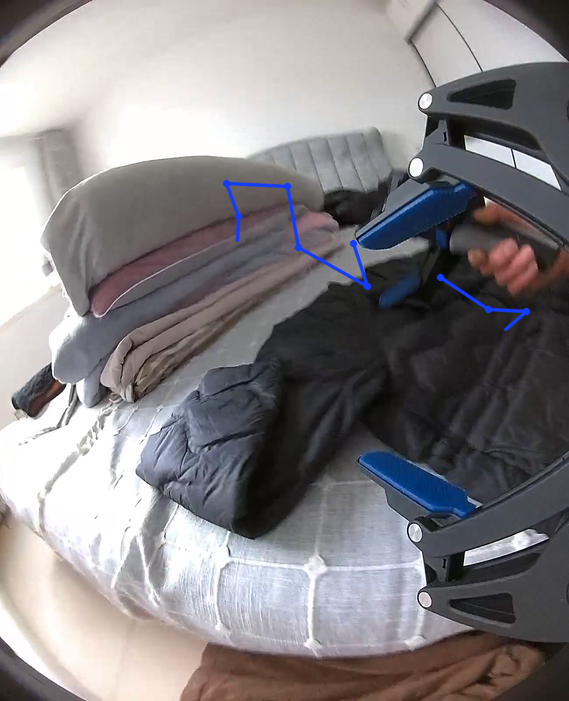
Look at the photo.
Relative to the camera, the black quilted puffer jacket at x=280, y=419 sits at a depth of 21.4 cm.
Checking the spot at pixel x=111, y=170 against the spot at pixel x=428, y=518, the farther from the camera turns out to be the spot at pixel x=111, y=170.
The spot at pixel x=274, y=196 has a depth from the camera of 69.8 cm.
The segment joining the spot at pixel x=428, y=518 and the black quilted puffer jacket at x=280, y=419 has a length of 15.8 cm.
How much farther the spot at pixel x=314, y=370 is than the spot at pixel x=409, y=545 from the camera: 16.6 cm.
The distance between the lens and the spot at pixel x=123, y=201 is 37.1 cm.
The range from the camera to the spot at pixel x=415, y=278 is 26.9 cm.
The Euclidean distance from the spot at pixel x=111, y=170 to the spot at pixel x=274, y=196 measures 47.5 cm.
